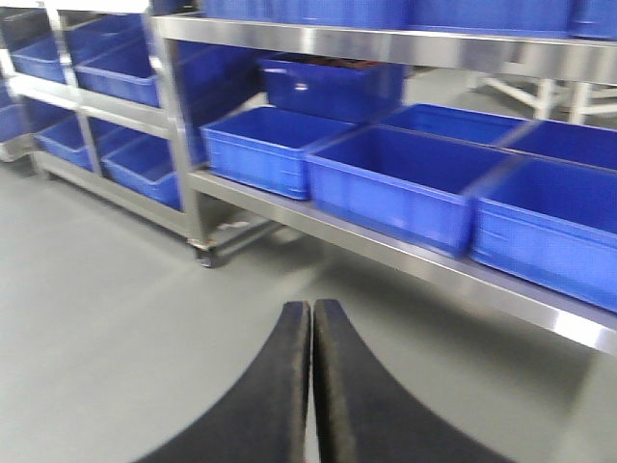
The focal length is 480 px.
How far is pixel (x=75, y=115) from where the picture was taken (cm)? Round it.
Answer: Close to 255 cm.
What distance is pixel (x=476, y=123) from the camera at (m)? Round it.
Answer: Looks like 1.60 m.
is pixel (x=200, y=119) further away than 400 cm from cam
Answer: No.
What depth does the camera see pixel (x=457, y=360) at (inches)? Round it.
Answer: Looks like 54 in.
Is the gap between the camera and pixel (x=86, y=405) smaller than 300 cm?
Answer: Yes.
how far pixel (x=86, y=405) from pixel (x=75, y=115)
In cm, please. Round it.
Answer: Best guess: 178 cm.
